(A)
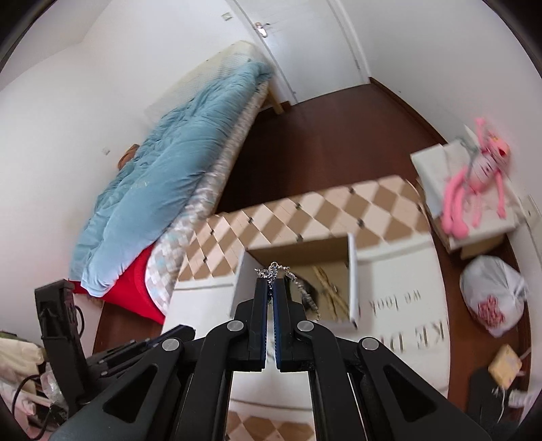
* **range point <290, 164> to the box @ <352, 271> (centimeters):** 122
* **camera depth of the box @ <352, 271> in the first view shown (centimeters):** 24
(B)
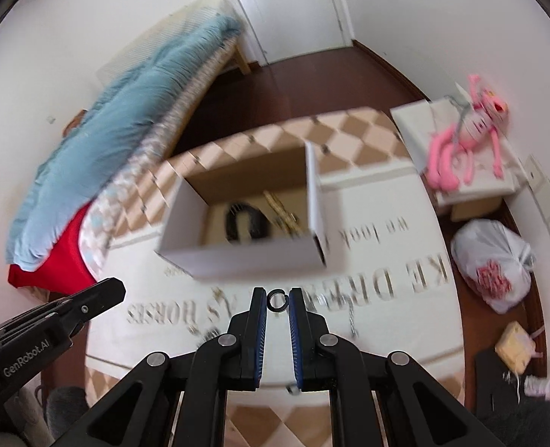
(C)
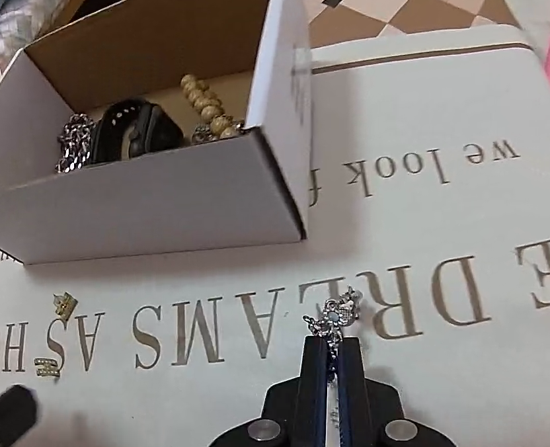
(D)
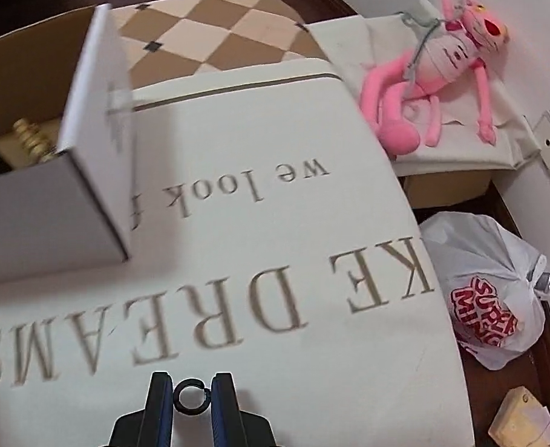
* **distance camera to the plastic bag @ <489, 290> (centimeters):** 47
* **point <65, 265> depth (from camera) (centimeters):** 15
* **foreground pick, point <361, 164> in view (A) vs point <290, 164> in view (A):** point <361, 164> in view (A)
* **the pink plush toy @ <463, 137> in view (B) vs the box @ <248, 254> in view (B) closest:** box
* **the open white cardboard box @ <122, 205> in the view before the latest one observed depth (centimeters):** 15
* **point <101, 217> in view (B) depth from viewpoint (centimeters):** 45
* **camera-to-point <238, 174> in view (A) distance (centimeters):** 159
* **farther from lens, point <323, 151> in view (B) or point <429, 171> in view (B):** point <429, 171> in view (B)
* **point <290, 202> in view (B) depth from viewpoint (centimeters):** 30
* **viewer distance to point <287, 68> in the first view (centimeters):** 165
